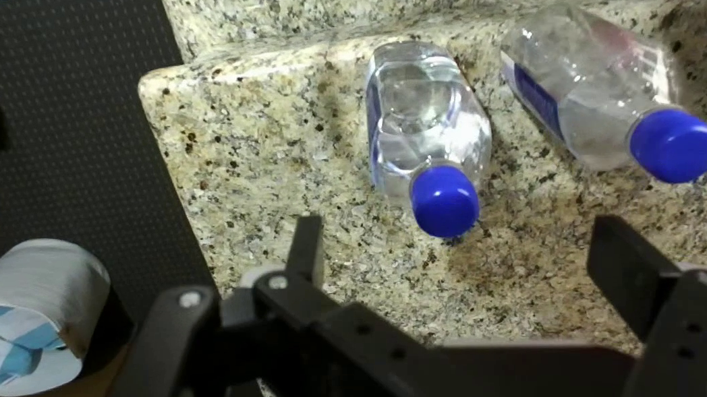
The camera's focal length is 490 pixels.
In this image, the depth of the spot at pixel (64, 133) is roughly 1329 millimetres.
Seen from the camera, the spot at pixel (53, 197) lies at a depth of 1431 millimetres.
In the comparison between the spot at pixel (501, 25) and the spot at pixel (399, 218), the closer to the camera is the spot at pixel (501, 25).
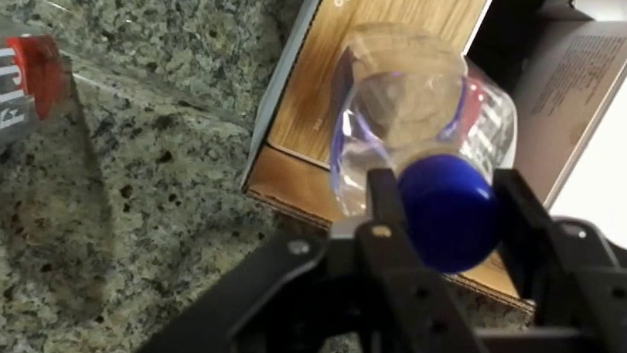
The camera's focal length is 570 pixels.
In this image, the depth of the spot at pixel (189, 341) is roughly 95 millimetres.
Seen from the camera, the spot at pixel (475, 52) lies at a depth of 386 millimetres.
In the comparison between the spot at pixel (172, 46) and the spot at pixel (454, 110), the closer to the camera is the spot at pixel (454, 110).
